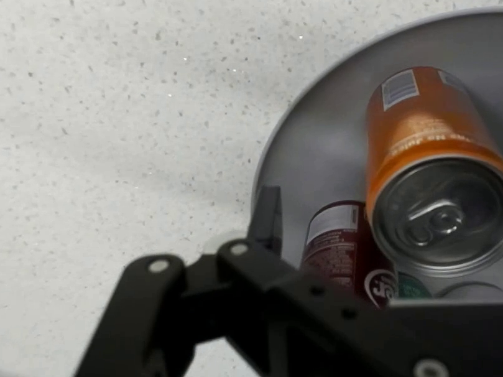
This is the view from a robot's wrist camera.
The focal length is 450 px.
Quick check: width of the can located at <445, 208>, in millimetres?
About 49 millimetres.
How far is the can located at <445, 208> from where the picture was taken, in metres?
It's 0.167 metres away.
